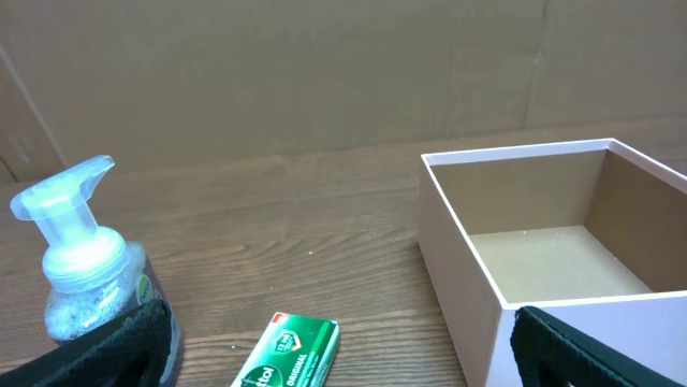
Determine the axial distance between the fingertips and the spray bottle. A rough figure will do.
91 mm
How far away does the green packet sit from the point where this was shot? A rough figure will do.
240 mm
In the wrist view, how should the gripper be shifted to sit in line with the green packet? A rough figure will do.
left 37 mm / down 136 mm
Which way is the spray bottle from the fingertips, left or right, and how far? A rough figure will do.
left 144 mm
